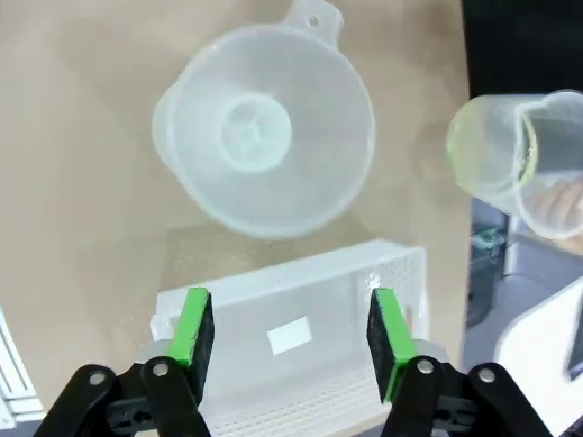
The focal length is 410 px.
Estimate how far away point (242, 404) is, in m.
0.46
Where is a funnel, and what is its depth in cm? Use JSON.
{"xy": [264, 147], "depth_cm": 24.0}
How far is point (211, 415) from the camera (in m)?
0.45
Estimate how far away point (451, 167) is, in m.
0.50
